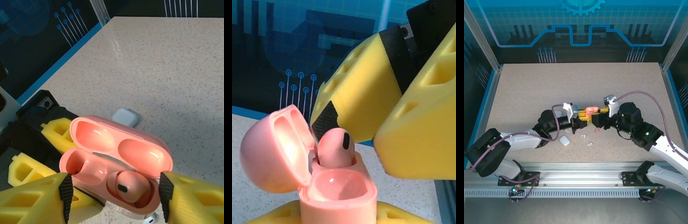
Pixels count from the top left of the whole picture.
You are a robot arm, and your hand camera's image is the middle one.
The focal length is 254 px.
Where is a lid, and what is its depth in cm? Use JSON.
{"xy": [275, 152], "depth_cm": 5.8}
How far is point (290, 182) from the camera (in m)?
0.062
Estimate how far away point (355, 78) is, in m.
0.123
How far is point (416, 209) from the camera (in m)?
0.444
